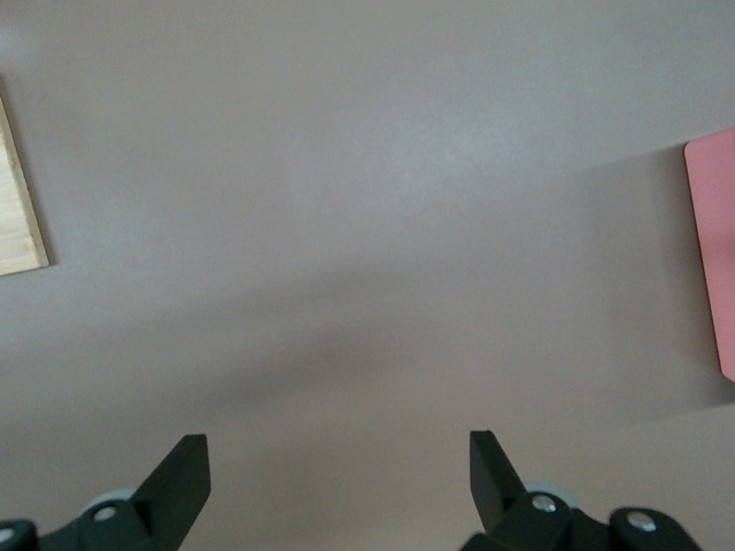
[INFO] point [185, 265] camera distance: 56 cm
[INFO] point [688, 284] camera distance: 54 cm
[INFO] point [558, 312] camera distance: 55 cm
[INFO] point [495, 229] camera distance: 54 cm
[INFO] point [154, 437] camera distance: 60 cm
[INFO] point [414, 101] camera distance: 52 cm
[INFO] range point [414, 101] to point [154, 437]: 55 cm
